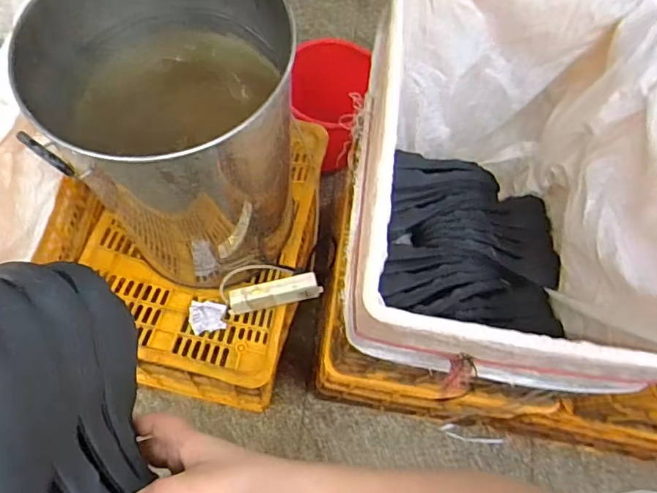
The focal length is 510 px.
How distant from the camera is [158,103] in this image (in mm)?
847

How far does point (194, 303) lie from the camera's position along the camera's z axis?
1.053m

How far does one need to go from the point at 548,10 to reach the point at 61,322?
0.974m

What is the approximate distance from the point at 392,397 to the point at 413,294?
326mm

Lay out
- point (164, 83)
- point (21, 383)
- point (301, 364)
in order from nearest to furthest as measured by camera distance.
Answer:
point (21, 383) < point (164, 83) < point (301, 364)

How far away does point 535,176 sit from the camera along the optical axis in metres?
1.117

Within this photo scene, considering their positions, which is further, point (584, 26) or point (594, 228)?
point (584, 26)

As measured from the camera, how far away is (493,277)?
99.6cm

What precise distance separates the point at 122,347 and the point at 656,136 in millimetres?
845

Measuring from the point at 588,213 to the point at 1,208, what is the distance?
3.104 feet

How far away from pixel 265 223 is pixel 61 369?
73.5cm

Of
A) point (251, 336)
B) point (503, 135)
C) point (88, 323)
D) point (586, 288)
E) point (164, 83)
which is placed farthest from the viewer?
point (503, 135)

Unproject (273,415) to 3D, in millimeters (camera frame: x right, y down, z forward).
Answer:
(-150, 454, 1344)

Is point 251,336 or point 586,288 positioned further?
point 251,336

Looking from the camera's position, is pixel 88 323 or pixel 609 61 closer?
pixel 88 323

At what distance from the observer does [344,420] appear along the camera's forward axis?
53.36 inches

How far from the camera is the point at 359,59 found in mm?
1277

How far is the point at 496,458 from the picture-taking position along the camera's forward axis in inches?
54.21

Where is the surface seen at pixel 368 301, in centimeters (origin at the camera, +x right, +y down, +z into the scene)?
(5.0, 7.2, 66.4)

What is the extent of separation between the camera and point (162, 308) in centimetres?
103.9

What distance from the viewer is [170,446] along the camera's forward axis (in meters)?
0.346

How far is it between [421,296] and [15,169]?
2.404 feet

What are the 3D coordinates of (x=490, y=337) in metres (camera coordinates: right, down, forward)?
(0.198, 0.114, 0.647)
